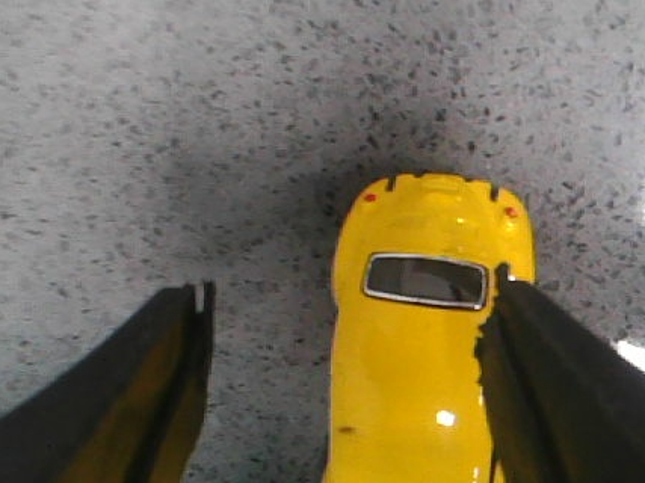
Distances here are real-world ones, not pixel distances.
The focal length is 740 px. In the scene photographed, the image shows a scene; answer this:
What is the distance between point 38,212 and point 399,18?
0.122m

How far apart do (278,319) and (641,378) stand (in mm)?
130

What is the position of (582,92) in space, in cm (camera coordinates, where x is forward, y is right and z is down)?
(17.6, 6.3, -3.6)

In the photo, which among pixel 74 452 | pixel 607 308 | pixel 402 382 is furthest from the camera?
pixel 607 308

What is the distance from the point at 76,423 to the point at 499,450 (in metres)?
0.064

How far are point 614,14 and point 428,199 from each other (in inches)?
2.50

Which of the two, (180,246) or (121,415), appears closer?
(121,415)

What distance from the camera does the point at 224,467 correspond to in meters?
0.219

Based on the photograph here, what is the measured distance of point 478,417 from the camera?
153mm

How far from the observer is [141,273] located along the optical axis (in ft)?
0.713

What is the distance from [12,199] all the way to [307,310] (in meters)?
0.097

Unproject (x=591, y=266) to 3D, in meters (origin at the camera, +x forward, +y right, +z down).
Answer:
(0.182, 0.066, 0.006)

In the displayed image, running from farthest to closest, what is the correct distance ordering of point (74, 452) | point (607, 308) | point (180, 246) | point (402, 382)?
point (180, 246) > point (607, 308) > point (402, 382) > point (74, 452)

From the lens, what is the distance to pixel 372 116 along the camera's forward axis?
19.1cm

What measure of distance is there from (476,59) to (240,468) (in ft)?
0.426

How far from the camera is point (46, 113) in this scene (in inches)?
8.61

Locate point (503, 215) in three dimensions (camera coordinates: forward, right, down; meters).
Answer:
(0.166, 0.041, -0.006)

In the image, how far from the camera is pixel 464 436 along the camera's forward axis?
0.153 metres

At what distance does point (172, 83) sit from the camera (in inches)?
8.09

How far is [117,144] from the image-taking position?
213 millimetres

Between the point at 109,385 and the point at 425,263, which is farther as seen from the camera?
the point at 425,263

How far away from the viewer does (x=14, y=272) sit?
0.230 meters

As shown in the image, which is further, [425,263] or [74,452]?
[425,263]
